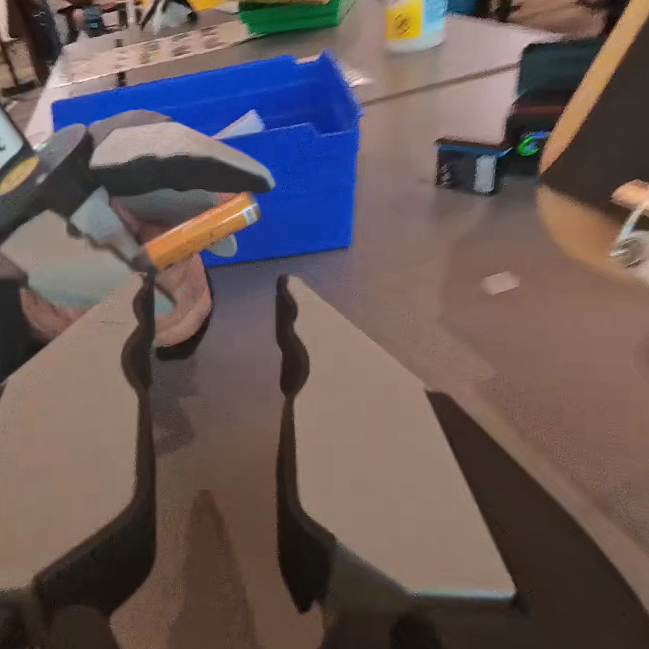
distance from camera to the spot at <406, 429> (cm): 9.0
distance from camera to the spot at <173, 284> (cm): 25.1
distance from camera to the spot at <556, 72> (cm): 48.8
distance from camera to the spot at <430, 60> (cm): 80.4
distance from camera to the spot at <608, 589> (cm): 7.1
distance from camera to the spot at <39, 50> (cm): 333.7
